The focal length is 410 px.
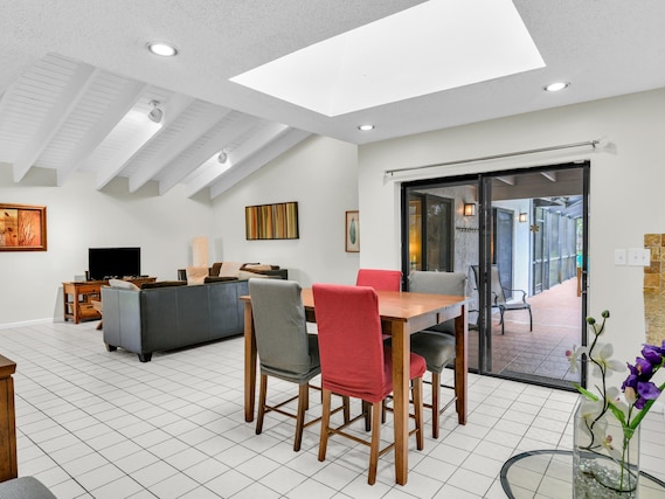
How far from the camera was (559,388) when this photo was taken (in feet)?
11.8

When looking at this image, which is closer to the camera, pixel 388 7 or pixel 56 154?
pixel 388 7

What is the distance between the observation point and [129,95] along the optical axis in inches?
191

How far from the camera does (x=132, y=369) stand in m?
4.35

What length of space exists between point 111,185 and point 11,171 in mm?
1492

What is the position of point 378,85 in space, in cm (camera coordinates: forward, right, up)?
(342, 38, 135)

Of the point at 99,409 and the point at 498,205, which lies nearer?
the point at 99,409

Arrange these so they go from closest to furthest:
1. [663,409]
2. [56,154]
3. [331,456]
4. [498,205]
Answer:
[331,456]
[663,409]
[498,205]
[56,154]

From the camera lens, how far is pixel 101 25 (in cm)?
215

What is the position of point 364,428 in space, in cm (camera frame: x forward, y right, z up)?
(291, 22, -126)

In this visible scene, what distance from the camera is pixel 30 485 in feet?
4.40

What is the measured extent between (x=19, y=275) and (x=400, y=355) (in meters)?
6.84

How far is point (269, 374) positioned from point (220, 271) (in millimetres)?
5990

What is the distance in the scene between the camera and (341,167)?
7.04 m

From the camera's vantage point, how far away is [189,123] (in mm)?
6412

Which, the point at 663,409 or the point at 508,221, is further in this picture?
the point at 508,221

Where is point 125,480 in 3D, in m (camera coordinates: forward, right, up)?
(2.31, -1.15, -1.29)

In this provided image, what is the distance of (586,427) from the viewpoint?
1219mm

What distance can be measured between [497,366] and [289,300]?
2631 millimetres

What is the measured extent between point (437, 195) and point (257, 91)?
7.29ft

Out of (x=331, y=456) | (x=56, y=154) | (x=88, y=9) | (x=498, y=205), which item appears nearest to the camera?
(x=88, y=9)

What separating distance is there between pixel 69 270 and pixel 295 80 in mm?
5929

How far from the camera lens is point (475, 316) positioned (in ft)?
13.8
